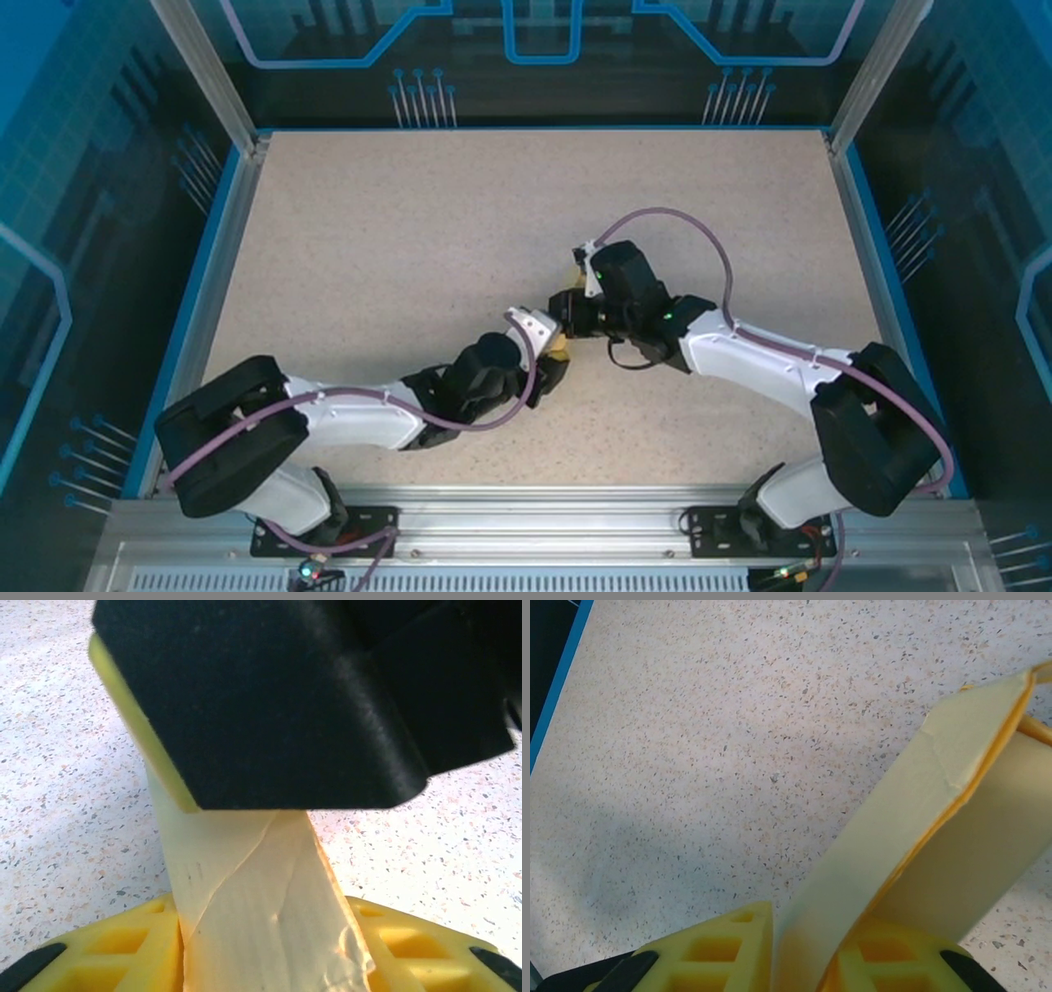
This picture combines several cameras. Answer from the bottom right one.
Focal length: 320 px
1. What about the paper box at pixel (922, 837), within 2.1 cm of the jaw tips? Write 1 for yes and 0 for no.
0
